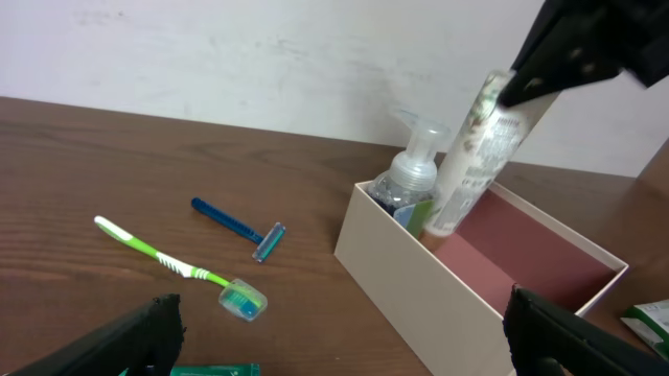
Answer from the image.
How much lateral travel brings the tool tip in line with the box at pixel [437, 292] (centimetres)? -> right 7.7
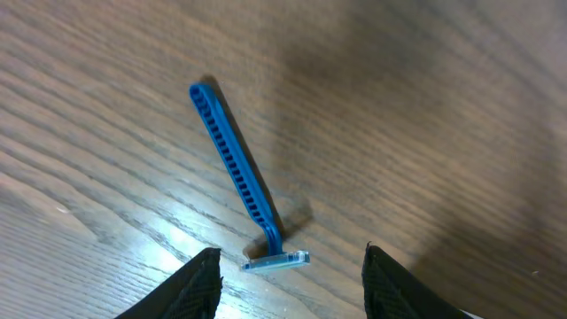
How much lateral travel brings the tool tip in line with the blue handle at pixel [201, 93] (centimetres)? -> left 4.5
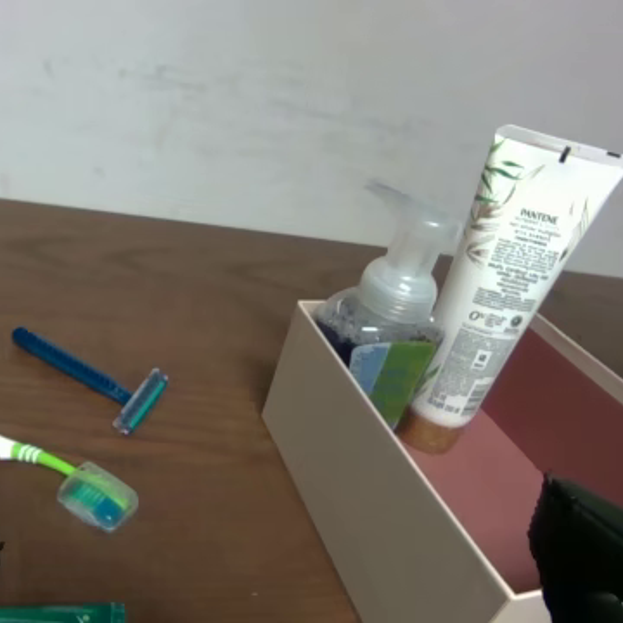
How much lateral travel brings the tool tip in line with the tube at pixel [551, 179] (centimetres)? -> right 15.8
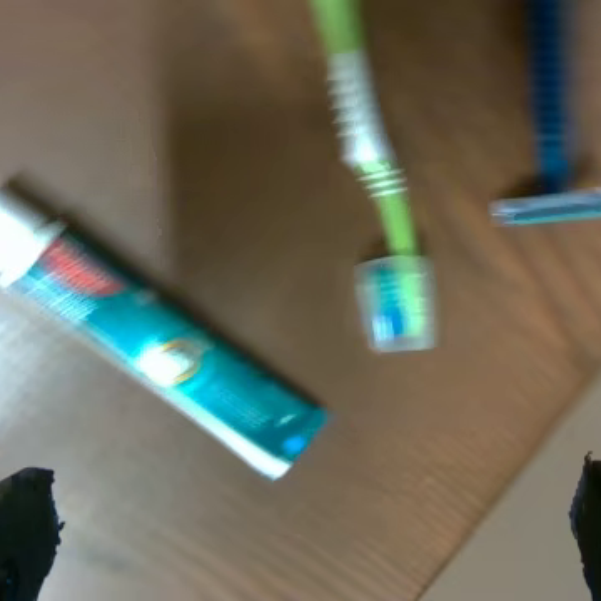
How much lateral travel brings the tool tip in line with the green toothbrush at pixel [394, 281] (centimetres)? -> right 3.5
